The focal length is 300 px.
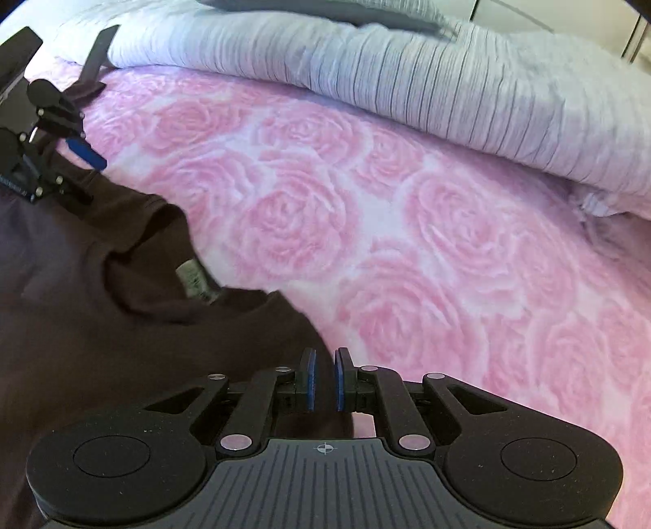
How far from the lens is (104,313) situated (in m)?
0.172

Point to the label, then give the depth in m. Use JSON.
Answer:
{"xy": [193, 280], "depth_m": 0.205}

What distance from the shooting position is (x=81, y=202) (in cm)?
23.8

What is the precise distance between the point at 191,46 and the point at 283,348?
488 mm

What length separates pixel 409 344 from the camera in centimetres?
22.2

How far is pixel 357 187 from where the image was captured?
0.288 m

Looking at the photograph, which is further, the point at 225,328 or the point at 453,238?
the point at 453,238

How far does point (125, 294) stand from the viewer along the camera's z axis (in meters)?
0.182

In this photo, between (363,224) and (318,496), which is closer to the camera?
(318,496)

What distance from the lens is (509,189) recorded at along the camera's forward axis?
1.054 ft

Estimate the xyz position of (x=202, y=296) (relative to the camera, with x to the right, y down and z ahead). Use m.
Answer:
(-0.078, 0.007, 0.196)

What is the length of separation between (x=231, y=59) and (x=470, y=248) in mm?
413

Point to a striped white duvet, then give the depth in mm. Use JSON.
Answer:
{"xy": [447, 85], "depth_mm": 269}

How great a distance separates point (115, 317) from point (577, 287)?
0.463 metres

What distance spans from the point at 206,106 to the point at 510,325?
44.1 cm

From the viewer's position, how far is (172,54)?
36.8 cm

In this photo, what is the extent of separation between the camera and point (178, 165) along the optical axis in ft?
0.932

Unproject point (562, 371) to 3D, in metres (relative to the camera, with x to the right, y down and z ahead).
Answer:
(0.244, 0.085, 0.224)

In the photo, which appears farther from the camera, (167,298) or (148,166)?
(148,166)
